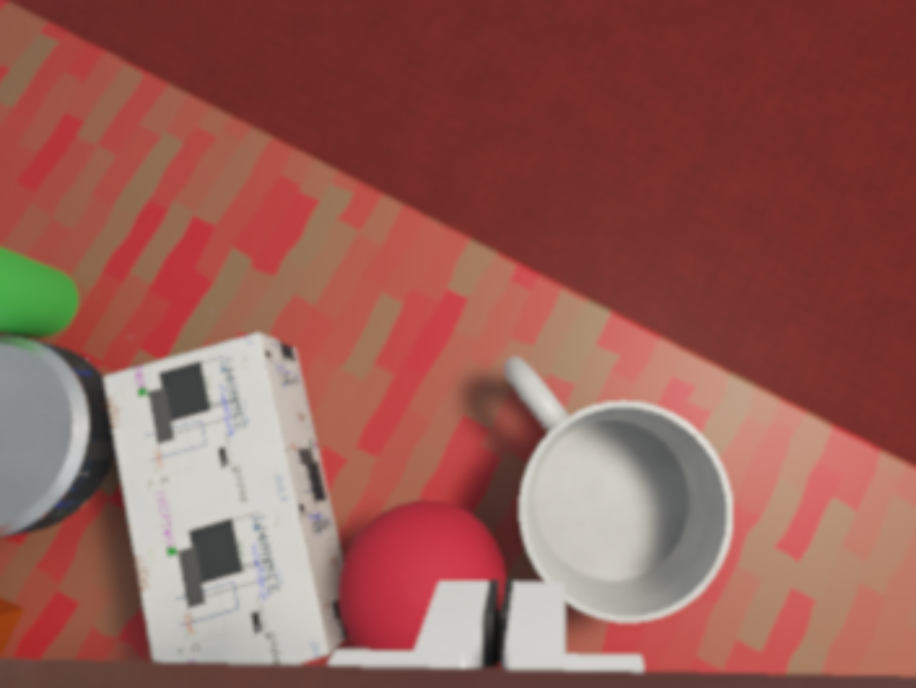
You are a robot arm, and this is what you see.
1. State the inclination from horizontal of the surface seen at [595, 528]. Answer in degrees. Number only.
0
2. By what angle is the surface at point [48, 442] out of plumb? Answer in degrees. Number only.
90
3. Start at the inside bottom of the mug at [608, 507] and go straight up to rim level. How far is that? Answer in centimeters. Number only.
7
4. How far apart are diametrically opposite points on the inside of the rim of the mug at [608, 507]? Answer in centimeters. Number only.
7
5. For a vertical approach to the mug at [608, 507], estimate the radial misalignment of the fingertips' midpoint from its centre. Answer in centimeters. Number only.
4
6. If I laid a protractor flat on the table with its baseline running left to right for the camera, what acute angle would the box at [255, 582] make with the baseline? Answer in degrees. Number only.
75
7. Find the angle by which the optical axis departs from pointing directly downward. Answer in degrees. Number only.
9
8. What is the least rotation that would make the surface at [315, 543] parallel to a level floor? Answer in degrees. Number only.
89
